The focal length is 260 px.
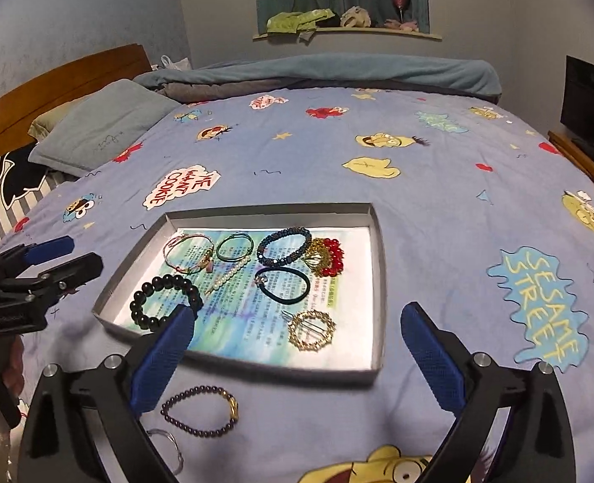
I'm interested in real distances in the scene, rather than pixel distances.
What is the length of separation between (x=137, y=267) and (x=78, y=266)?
0.175 metres

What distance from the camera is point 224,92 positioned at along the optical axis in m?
1.029

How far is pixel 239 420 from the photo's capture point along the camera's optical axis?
0.527 ft

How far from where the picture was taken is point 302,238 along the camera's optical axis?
30.7 cm

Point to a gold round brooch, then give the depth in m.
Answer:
(312,330), 0.215 m

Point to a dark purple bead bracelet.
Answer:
(233, 407)

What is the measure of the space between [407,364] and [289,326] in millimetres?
108

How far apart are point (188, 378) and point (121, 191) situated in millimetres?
497

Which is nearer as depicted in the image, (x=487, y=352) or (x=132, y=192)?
(x=487, y=352)

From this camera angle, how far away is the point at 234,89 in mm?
1022

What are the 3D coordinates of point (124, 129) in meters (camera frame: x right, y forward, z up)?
(-0.673, 0.776, 0.436)

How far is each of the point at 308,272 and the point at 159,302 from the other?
17.4 cm

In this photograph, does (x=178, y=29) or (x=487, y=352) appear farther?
(x=178, y=29)

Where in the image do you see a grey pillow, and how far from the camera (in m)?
[101,129], 0.716 m

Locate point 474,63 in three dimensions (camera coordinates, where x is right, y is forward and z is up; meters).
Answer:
(0.800, 0.739, 0.788)

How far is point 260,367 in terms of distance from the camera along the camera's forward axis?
16.7 cm

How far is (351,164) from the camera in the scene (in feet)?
1.427

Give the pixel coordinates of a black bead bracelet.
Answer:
(160, 282)

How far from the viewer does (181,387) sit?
187mm

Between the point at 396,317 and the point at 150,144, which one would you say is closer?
the point at 396,317

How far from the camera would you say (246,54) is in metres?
1.851

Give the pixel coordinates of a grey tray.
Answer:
[378,288]
